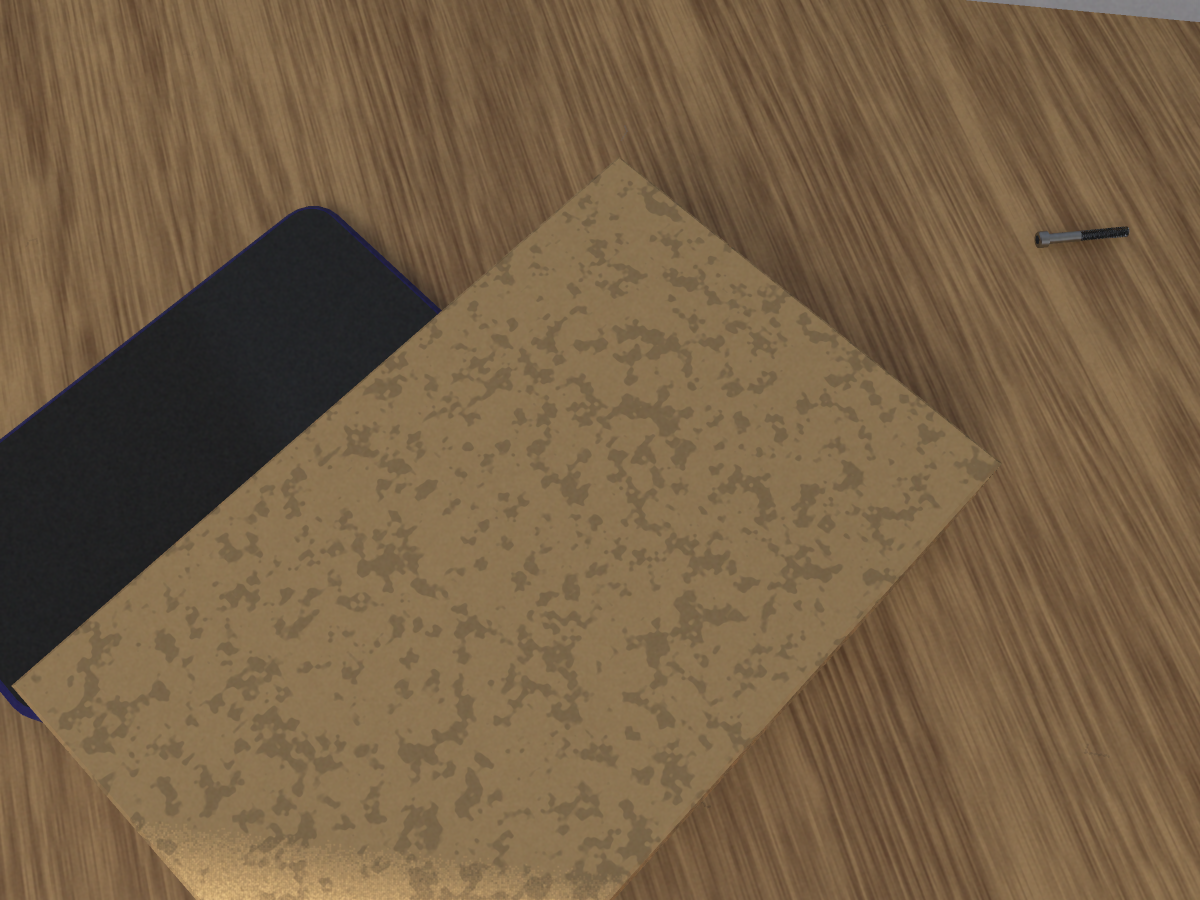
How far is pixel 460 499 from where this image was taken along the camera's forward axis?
26.7cm

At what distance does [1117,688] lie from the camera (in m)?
0.297

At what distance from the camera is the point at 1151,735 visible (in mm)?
293

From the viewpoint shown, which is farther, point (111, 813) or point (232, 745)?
point (111, 813)

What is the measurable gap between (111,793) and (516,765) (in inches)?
3.15

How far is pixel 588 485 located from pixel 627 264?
0.056 m

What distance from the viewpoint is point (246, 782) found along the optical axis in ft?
0.801

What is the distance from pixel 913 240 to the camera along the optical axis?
1.131 feet

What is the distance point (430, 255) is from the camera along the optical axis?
0.342 m

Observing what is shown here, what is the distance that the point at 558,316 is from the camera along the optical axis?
0.284 meters

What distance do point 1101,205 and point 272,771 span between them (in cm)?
26.8

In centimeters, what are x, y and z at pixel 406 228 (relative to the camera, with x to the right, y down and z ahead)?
(-5.4, -6.2, 34.5)

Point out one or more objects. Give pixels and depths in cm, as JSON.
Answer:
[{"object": "box", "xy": [514, 581], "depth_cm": 26.0}, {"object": "phone", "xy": [185, 421], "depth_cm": 31.3}]

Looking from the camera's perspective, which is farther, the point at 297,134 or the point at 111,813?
the point at 297,134

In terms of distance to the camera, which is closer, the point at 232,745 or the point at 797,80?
the point at 232,745

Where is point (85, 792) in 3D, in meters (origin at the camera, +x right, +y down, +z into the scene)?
(-0.120, 0.080, 0.286)

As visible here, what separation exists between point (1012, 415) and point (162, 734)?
22.2 centimetres

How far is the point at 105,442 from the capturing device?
1.020 feet
